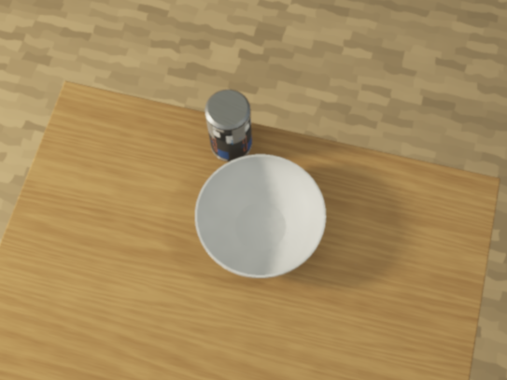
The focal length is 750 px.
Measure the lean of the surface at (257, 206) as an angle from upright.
Approximately 88 degrees.
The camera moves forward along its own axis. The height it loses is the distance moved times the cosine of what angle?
Approximately 22 degrees.
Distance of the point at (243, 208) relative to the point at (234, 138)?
Approximately 4.5 inches.
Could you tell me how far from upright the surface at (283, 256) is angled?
Approximately 60 degrees.
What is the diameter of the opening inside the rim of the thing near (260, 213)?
Approximately 7.3 inches.
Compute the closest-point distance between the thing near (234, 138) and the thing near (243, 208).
Approximately 0.7 inches.
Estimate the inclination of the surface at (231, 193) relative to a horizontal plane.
Approximately 32 degrees.
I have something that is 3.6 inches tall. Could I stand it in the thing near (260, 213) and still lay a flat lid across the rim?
No.
